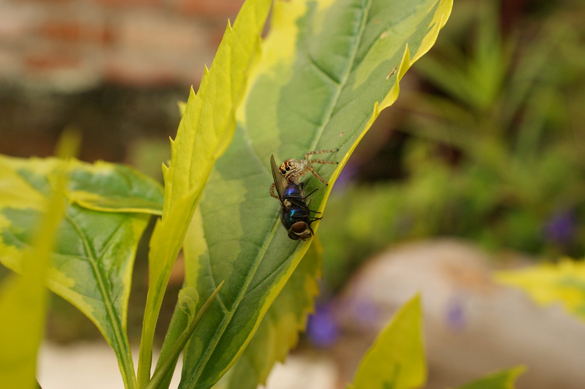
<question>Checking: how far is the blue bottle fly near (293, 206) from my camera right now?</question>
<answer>Roughly 9.7cm.</answer>
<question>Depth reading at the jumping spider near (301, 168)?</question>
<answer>I'd say 9.8cm.</answer>
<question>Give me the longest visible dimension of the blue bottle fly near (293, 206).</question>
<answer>Approximately 1.3cm.</answer>
